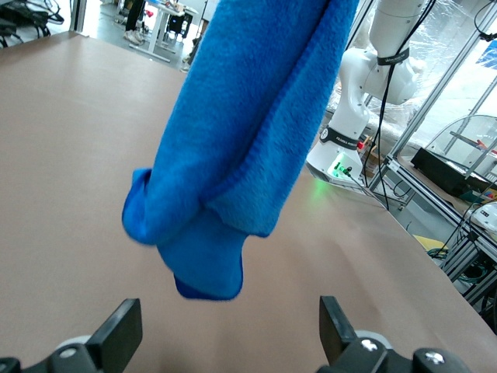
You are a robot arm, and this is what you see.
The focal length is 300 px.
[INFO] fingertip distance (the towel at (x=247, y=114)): 10.2 cm
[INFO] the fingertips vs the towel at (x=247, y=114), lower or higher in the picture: lower
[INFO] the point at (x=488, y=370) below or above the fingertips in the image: below
